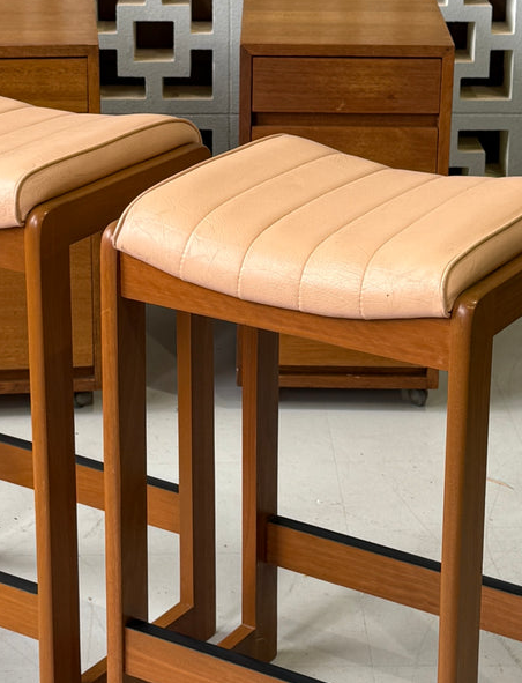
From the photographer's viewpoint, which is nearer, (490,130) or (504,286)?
(504,286)

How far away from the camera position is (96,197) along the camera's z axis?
5.69 feet

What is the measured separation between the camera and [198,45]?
3.12 metres

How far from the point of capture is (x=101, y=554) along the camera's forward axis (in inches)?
90.1

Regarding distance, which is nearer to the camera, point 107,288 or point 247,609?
point 107,288

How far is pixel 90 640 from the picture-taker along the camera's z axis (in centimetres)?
208

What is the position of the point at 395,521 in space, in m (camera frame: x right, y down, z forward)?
(0.20, 0.26, 2.39)

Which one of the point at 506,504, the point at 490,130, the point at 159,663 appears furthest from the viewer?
the point at 490,130

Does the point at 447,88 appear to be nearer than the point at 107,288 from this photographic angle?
No

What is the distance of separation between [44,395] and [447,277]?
49cm

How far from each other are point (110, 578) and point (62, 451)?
0.15m

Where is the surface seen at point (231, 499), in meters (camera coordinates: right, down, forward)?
(-0.04, 0.24, 2.44)

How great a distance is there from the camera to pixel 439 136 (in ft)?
8.61

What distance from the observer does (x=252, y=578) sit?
6.64 ft

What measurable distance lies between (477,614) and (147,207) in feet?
1.68

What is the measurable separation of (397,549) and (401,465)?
1.42ft

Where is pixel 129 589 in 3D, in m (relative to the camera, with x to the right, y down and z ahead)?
(-0.14, 0.27, 1.77)

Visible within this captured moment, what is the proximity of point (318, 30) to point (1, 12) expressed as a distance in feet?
1.74

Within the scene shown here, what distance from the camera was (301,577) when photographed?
2266mm

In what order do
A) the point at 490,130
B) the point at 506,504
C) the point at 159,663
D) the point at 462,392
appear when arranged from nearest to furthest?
1. the point at 462,392
2. the point at 159,663
3. the point at 506,504
4. the point at 490,130

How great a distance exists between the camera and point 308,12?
9.04 feet

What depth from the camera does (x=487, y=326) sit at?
1.48 metres

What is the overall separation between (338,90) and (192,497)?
898mm
